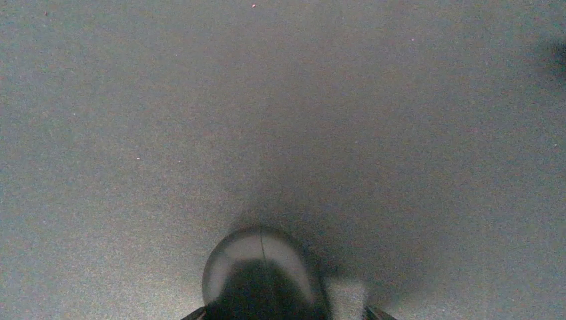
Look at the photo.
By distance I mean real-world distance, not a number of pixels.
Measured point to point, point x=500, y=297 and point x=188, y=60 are 157 mm apart.
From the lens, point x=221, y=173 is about 118 mm away.
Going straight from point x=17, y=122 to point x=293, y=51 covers 123 mm.
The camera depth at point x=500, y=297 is 110 mm.
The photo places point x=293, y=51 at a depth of 121 mm.
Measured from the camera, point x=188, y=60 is 123 mm away.
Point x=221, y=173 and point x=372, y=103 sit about 68 mm from each other.
